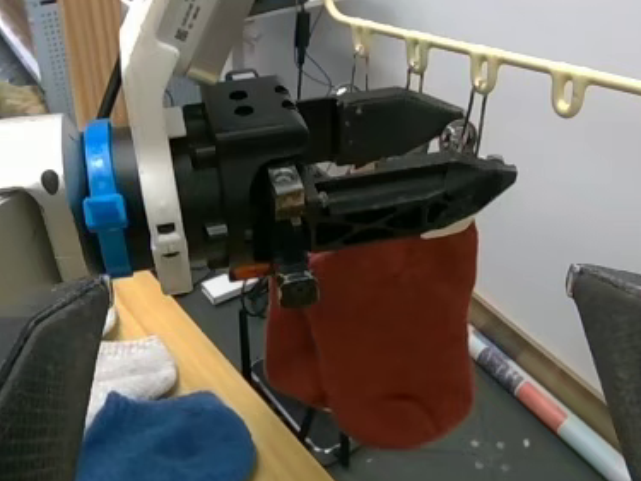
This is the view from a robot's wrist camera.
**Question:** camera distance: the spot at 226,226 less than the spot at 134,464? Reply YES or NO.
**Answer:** YES

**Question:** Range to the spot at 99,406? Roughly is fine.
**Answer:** Approximately 409 millimeters

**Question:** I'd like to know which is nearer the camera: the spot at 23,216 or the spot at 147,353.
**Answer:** The spot at 23,216

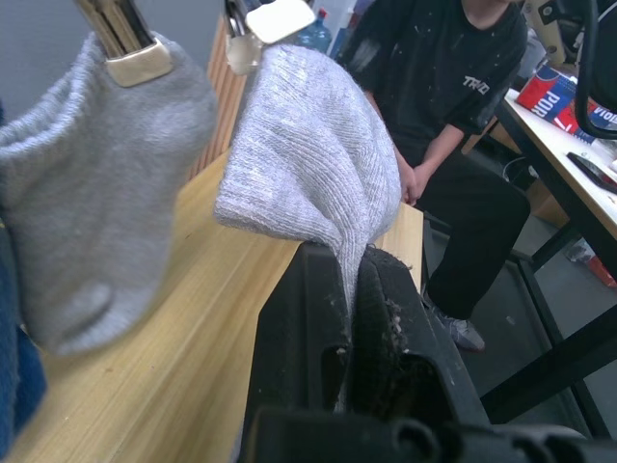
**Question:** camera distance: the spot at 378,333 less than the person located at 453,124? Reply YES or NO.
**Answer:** YES

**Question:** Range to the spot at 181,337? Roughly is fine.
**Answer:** Approximately 250 millimeters

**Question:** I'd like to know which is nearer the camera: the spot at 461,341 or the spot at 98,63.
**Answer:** The spot at 98,63

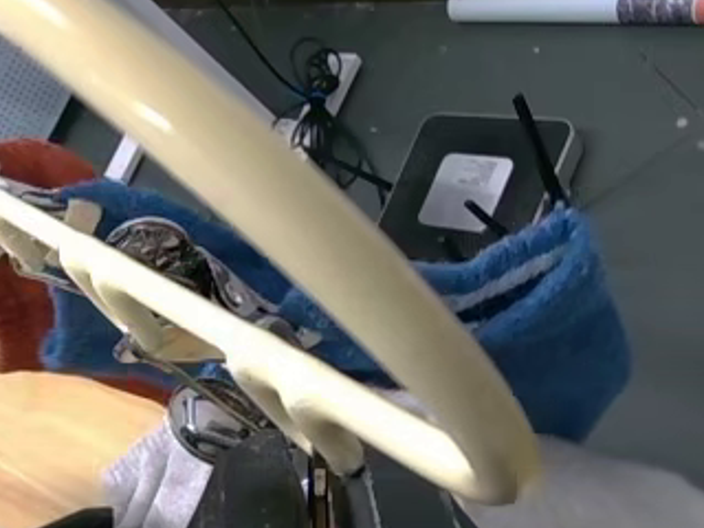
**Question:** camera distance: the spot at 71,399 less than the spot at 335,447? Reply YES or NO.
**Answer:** NO

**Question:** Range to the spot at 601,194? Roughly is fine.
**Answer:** Approximately 1151 millimeters

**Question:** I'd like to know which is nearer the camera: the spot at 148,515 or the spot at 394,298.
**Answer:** The spot at 394,298

